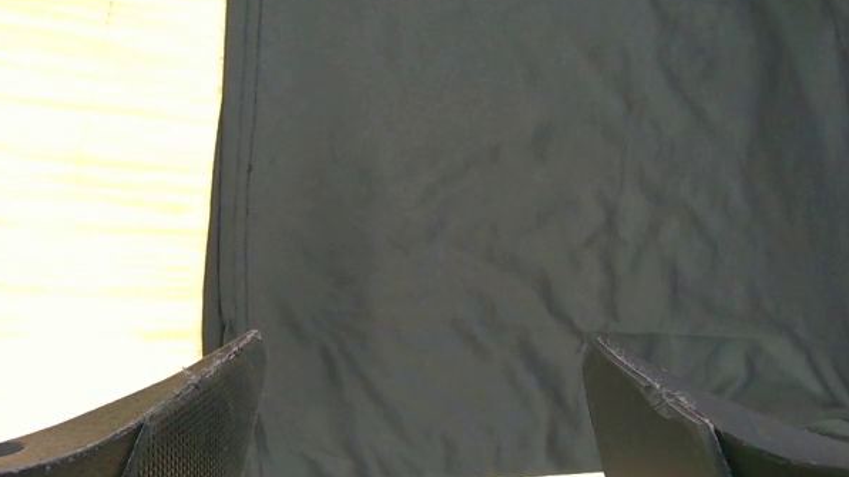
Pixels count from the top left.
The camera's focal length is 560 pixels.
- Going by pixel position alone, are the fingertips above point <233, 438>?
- Yes.
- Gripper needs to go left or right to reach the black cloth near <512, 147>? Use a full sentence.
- Relative to the end effector, the black cloth near <512, 147> falls on the right.
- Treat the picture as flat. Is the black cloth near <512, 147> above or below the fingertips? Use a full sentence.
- In the picture, the black cloth near <512, 147> is above the fingertips.
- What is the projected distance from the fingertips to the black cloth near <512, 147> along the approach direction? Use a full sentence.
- Counting only the direction the gripper points, the black cloth near <512, 147> is ahead of the jaw tips by 220 mm.
